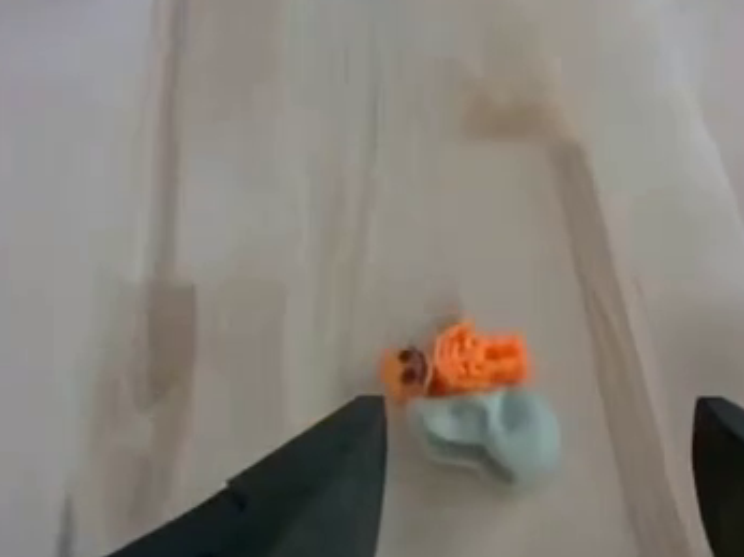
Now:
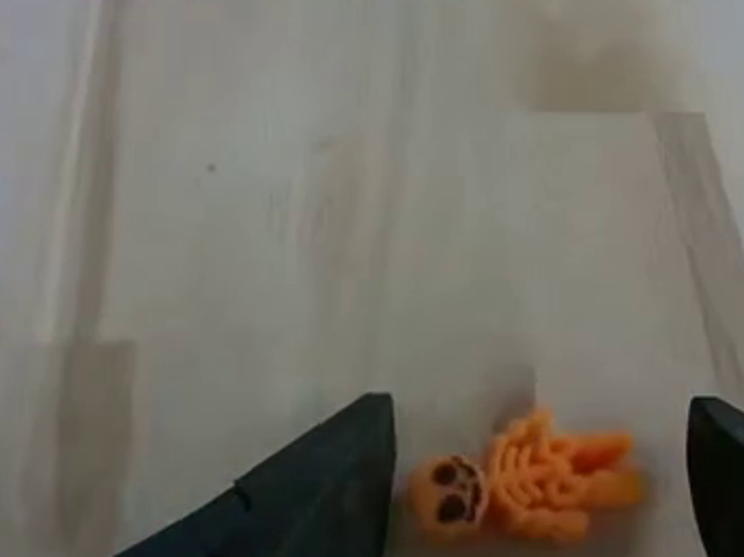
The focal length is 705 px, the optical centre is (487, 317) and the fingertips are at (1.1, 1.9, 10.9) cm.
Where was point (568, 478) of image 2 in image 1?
[482, 361]
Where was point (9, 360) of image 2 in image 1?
[111, 294]
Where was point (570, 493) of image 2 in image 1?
[483, 370]
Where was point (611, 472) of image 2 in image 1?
[508, 359]
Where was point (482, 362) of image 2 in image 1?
[428, 296]
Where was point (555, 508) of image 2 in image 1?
[474, 378]
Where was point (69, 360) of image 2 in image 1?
[153, 294]
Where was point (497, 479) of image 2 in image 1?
[438, 360]
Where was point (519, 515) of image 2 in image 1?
[452, 381]
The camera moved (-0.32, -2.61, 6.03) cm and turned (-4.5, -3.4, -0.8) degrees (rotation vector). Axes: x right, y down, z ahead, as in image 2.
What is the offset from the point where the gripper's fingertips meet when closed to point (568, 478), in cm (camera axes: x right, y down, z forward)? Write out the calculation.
Match in image 1: (482, 361)
Lens distortion: small
Corrected for the turn = (482, 361) rotated by (4.5, 3.4, 0.8) degrees = (524, 306)
Parallax in y = 306 − 478 = -172 px
Pixels from centre = 306 − 317 = -11 px
Depth = (focal length × move down − pixels from centre × move ahead) / parallax = (705 × (-2.61) − (-11) × 6.03) / (-172) = (-1840.05 − (-66.33)) / (-172) = -1773.72 / (-172) = 10.3 cm
Right of the camera = (x − centre x) × depth / focal length = (568 − 487) × 10.3 / 705 = 1.2 cm
Down from the camera = (y − centre y) × depth / focal length = (478 − 317) × 10.3 / 705 = 2.4 cm
Offset = (right, down, depth) − fingertips = (1.2, 2.4, 10.3) − (1.1, 1.9, 10.9) = (0.1, 0.5, -0.6) cm
If I closed now, would that point be between the fingertips? yes
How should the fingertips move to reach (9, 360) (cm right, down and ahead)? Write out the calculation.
Match in image 1: (111, 294)
Lens distortion: small
Corrected for the turn = (111, 294) rotated by (4.5, 3.4, 0.8) degrees = (162, 235)
Parallax in x = 162 − 9 = 153 px
Pixels from centre = 162 − 487 = -325 px
Depth = (focal length × move right − pixels from centre × move ahead) / parallax = (705 × (-0.32) − (-325) × 6.03) / 153 = (-225.6 − (-1959.75)) / 153 = 1734.15 / 153 = 11.3 cm
Right of the camera = (x − centre x) × depth / focal length = (9 − 487) × 11.3 / 705 = -7.7 cm
Down from the camera = (y − centre y) × depth / focal length = (360 − 317) × 11.3 / 705 = 0.7 cm
Offset = (right, down, depth) − fingertips = (-7.7, 0.7, 11.3) − (1.1, 1.9, 10.9) = (-8.8, -1.2, 0.4) cm
If I closed now, would that point be between the fingertips? no
